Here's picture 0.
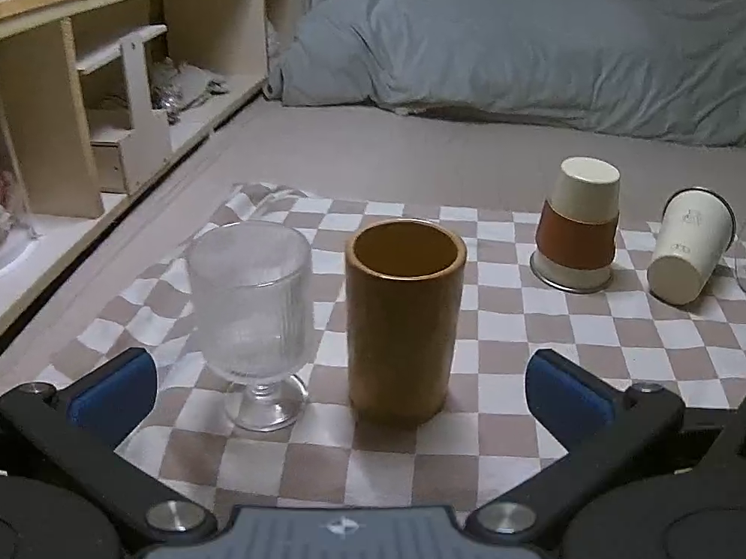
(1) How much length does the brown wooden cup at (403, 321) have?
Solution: approx. 13.7 cm
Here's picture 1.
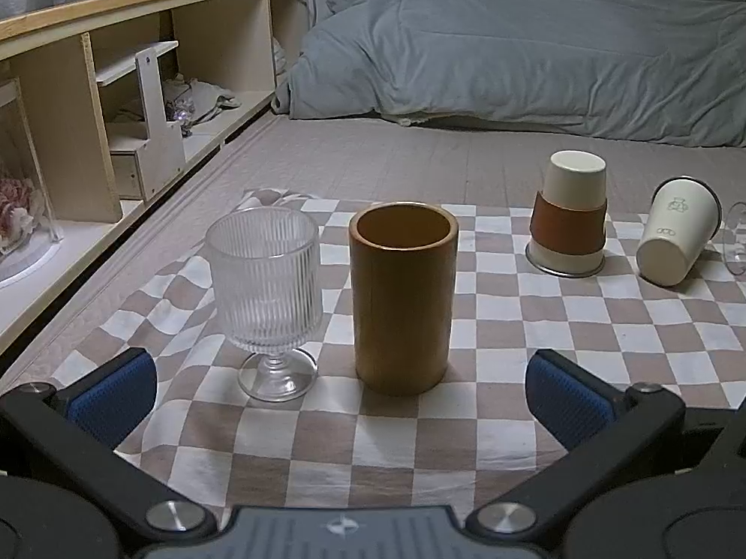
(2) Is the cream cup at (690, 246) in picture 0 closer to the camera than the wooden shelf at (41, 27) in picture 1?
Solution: yes
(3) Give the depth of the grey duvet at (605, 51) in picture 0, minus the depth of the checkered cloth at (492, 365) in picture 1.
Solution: 64.8 cm
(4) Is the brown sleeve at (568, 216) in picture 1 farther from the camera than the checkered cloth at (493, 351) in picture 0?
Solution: yes
